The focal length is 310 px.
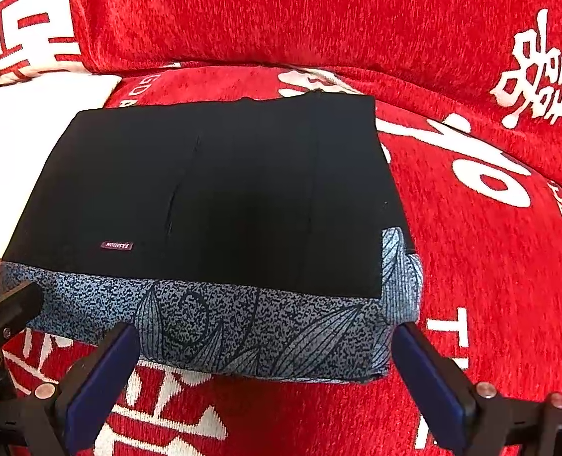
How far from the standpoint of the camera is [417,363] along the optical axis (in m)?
0.088

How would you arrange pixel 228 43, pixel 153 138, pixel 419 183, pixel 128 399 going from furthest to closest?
pixel 228 43 → pixel 419 183 → pixel 153 138 → pixel 128 399

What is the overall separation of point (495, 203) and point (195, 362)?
32.9 centimetres

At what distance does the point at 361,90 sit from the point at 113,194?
0.328 meters

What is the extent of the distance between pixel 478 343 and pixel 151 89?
1.541 ft

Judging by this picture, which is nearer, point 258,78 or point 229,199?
point 229,199

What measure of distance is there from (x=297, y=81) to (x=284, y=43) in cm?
5.6

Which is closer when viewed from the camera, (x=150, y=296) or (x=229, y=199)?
(x=150, y=296)

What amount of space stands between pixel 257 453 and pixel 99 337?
0.404 ft

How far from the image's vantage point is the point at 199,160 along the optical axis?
0.652 feet

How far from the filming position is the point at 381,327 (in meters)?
0.140

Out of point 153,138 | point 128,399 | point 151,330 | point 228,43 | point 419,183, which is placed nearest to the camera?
point 151,330

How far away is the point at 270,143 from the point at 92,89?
13.87 inches

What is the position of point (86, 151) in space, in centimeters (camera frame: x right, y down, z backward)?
(-15.7, -6.4, -20.9)

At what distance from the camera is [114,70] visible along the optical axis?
0.391 m

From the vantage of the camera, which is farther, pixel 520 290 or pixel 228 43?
pixel 228 43

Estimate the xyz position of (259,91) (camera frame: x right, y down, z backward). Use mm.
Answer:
(-25, -172, -361)

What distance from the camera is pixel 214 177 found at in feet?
0.628

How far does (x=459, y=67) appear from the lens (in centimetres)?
32.2

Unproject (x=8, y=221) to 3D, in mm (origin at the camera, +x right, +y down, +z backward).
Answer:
(-303, -12, -243)

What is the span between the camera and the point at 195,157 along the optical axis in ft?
0.657

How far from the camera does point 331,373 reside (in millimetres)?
129

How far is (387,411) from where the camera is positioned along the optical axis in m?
0.174
